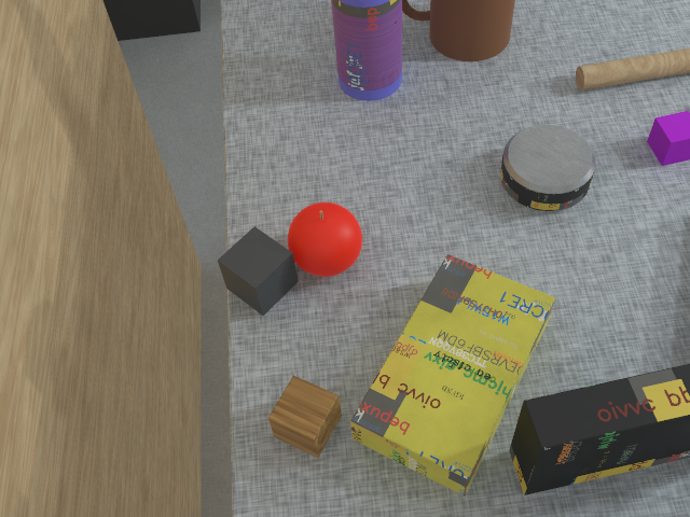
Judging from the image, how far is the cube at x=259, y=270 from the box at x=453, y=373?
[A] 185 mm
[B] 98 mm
[A]
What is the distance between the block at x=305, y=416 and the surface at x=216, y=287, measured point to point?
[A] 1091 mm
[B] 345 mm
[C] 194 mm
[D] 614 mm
[A]
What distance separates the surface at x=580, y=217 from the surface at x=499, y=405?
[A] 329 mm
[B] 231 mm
[B]
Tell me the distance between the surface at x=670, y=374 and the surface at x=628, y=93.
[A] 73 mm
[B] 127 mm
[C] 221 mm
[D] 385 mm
[D]
